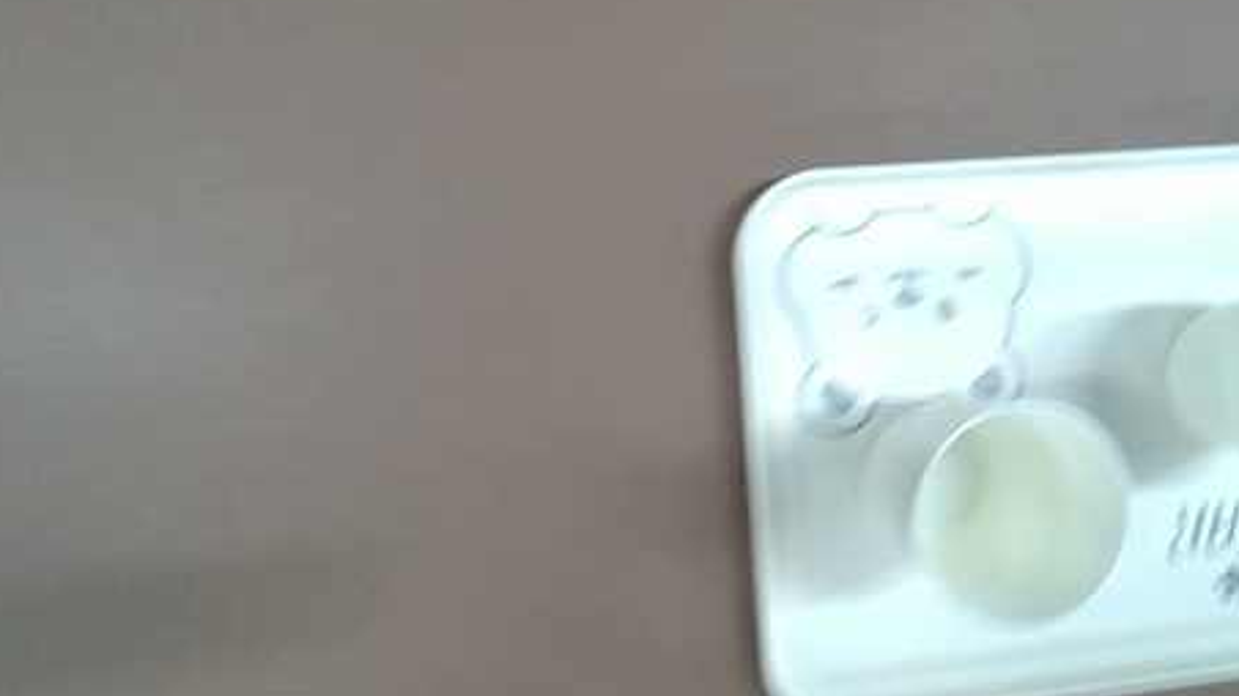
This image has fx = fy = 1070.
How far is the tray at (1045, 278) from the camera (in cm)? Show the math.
Actual size ~ 22.7 cm
Edge pixels: (1087, 153), (1120, 695)
Size in pixels = sqrt((1120 - 1087)**2 + (695 - 153)**2) = 543 px
Distance from the camera = focal length * actual size / size in pixels = 1070 * 22.7 / 543 = 44.7 cm
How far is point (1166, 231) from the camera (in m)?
0.436
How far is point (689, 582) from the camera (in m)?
0.420
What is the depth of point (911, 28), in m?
0.418
